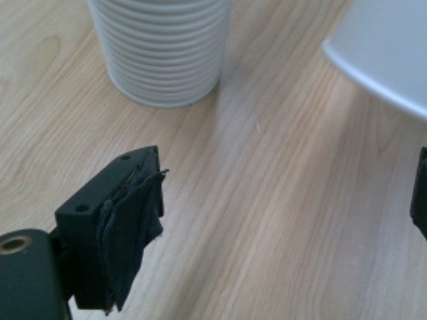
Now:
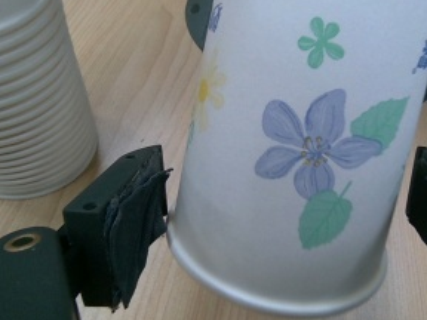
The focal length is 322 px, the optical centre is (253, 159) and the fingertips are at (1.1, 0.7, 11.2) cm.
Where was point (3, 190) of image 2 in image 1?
[146, 95]
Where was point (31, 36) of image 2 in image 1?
out of view
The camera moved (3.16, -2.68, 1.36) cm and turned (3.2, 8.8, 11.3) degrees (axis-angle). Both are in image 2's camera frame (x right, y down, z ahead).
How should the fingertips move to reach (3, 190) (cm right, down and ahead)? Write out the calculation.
Same point in image 1: (146, 95)
Lens distortion: small
Corrected for the turn = (146, 95) rotated by (-3.2, -8.8, -11.3) degrees = (79, 138)
Shift in x = 79 - 3 = 76 px
Pixels from centre = 79 - 253 = -174 px
Depth = (focal length * move right - pixels from centre * move ahead) / shift = (322 * 3.16 - (-174) * 1.36) / 76 = (1017.52 - (-236.64)) / 76 = 1254.16 / 76 = 16.5 cm
Right of the camera = (x - centre x) * depth / focal length = (3 - 253) * 16.5 / 322 = -12.8 cm
Down from the camera = (y - centre y) * depth / focal length = (190 - 159) * 16.5 / 322 = 1.6 cm
Offset = (right, down, depth) - fingertips = (-12.8, 1.6, 16.5) - (1.1, 0.7, 11.2) = (-13.9, 0.9, 5.3) cm
Is that point where the fingertips would close? no
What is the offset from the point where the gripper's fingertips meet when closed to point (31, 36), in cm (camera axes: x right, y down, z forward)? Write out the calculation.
Same point in image 1: out of view, so can't triangulate
Depth by eye: about 11.1 cm
Right of the camera = (x - centre x) * depth / focal length = (31 - 253) * 11.1 / 322 = -7.7 cm
Down from the camera = (y - centre y) * depth / focal length = (36 - 159) * 11.1 / 322 = -4.2 cm
Offset = (right, down, depth) - fingertips = (-7.7, -4.2, 11.1) - (1.1, 0.7, 11.2) = (-8.8, -4.9, -0.1) cm
Is that point where the fingertips would close? no
